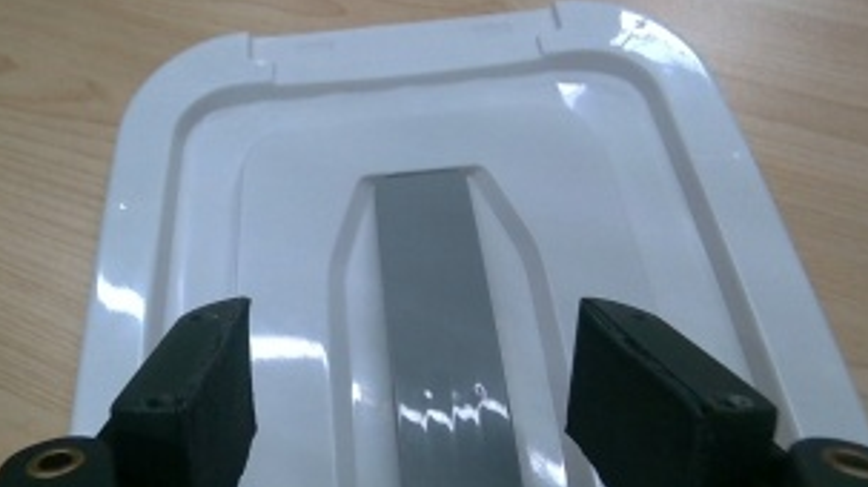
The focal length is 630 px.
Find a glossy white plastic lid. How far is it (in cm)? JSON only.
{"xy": [554, 98], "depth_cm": 17.7}
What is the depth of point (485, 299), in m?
0.148
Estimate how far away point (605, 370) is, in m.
0.086
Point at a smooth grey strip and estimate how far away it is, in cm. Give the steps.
Position in the image: (459, 459)
Edge pixels: (397, 422), (505, 406)
Size in pixels = √((505 - 397)² + (422 - 406)²) = 109 px
True size ≈ 2.4 cm
Depth = focal length · true size / size in pixels = 630 · 2.4 / 109 = 13.9 cm
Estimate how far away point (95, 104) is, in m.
0.196
